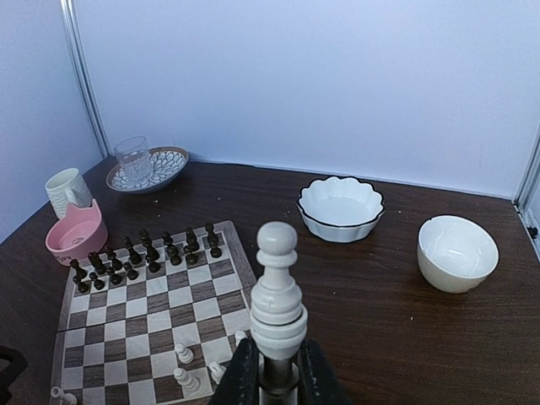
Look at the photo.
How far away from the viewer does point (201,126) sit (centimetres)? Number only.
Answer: 67.7
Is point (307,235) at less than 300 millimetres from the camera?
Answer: No
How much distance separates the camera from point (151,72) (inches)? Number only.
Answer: 25.0
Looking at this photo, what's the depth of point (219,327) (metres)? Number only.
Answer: 0.297
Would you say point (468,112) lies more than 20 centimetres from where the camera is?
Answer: Yes
